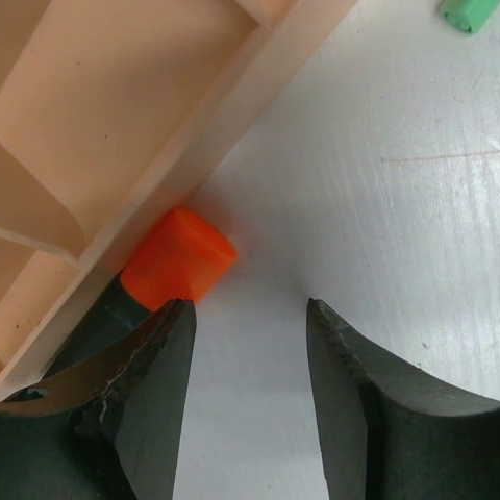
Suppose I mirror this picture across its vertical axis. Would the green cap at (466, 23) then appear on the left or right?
left
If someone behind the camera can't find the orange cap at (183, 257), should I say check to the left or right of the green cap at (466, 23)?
left
